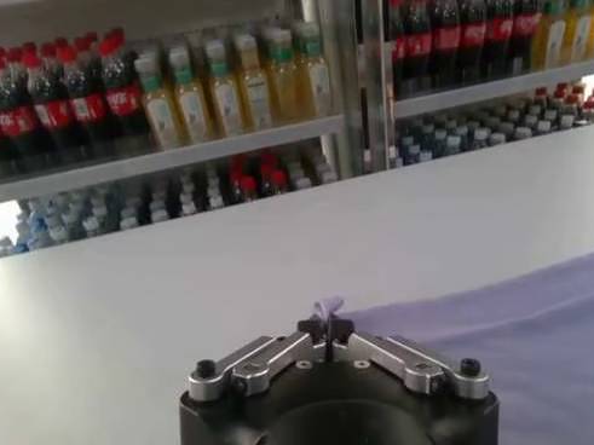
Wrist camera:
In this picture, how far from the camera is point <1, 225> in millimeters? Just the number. 1084
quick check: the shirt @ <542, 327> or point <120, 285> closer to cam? shirt @ <542, 327>
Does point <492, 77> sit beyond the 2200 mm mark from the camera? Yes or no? No
